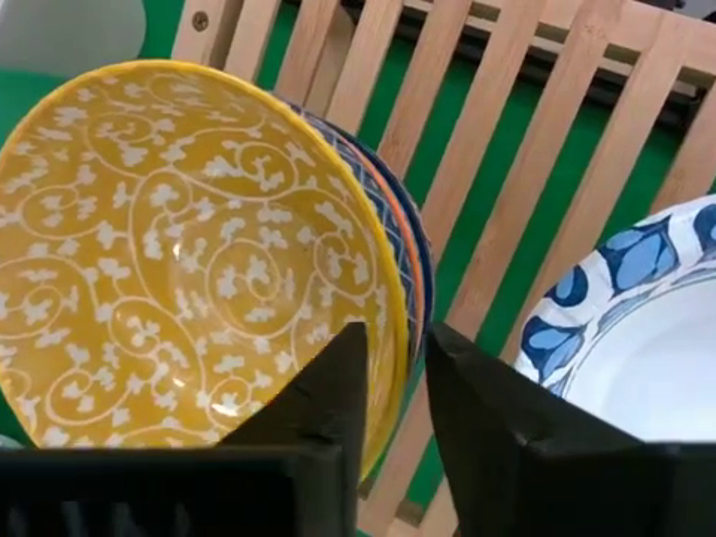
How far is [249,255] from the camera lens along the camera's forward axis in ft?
0.54

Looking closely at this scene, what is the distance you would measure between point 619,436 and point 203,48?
0.24 meters

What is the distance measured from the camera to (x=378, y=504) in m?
0.24

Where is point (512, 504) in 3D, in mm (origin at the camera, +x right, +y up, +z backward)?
(21, -32, -64)

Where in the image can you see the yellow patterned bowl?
[184,269]

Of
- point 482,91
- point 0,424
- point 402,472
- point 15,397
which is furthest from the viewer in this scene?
point 0,424

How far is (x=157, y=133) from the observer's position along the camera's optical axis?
0.450 ft

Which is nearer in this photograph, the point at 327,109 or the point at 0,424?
the point at 327,109

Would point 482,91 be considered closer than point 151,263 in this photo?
No

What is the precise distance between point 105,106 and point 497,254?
0.15 metres

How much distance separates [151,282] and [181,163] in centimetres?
4.3

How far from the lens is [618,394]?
196 mm

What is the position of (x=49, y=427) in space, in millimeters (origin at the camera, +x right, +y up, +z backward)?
(-88, -45, -138)

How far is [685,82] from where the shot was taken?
19.1 cm

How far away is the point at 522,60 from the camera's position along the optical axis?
197 mm

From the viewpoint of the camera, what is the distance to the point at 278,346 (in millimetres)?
167

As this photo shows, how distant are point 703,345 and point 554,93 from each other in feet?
0.38

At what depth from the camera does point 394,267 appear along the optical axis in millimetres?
100
